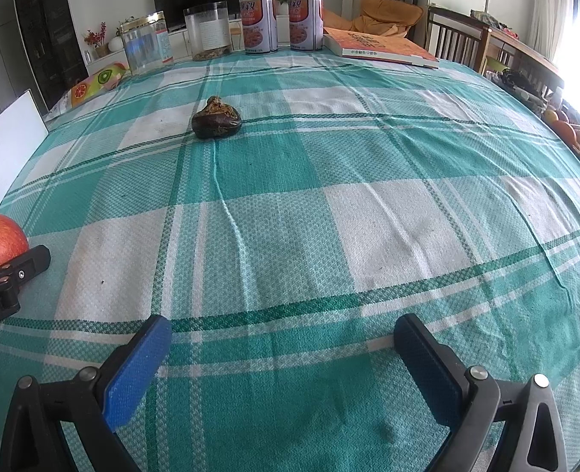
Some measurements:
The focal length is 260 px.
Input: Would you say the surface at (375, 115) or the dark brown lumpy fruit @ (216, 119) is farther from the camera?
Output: the surface at (375, 115)
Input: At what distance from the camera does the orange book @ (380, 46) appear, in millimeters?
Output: 373 millimeters
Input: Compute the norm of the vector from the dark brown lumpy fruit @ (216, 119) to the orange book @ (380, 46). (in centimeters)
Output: 38.9 centimeters
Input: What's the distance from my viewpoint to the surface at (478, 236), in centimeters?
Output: 14.0 centimeters
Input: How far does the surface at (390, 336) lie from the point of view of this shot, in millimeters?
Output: 107 millimeters
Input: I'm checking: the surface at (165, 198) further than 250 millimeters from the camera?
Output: nope
